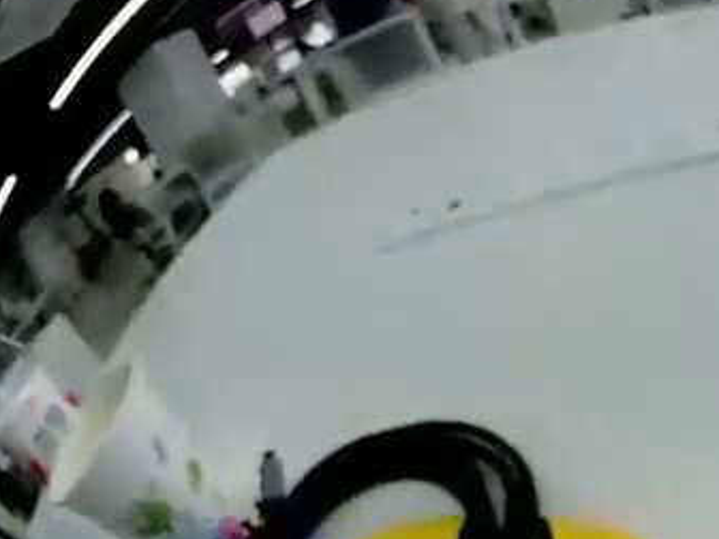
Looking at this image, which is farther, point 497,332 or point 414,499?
point 497,332

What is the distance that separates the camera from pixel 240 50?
3.08 metres

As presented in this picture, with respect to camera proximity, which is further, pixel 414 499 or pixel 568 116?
pixel 568 116

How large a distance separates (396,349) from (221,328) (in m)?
0.21

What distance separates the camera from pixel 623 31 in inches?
22.72

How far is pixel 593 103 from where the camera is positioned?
0.36 m

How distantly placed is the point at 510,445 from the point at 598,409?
0.04 meters

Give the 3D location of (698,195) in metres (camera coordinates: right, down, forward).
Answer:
(0.178, -0.046, 0.194)

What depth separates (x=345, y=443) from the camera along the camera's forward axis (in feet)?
0.65

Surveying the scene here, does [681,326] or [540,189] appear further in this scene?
[540,189]

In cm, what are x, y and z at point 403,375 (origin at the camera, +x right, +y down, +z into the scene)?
(2.0, 5.1, 21.3)

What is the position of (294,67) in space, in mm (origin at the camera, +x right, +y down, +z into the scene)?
(-574, -1503, 3184)

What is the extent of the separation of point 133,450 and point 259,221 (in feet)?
1.51

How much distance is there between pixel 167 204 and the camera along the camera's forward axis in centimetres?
322.1

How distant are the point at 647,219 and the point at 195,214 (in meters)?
3.27

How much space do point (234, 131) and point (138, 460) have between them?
2.76m

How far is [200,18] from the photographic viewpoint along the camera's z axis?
4.60 metres

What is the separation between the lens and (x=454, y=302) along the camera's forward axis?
0.772 feet

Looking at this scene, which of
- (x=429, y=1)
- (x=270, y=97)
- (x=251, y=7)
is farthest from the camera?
(x=270, y=97)

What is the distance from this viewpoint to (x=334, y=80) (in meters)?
4.70

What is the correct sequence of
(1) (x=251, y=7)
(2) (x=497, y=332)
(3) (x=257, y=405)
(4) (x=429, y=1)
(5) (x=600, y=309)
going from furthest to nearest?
(1) (x=251, y=7) → (4) (x=429, y=1) → (3) (x=257, y=405) → (2) (x=497, y=332) → (5) (x=600, y=309)

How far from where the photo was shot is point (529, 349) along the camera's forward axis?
0.18 meters

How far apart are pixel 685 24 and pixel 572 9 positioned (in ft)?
7.36
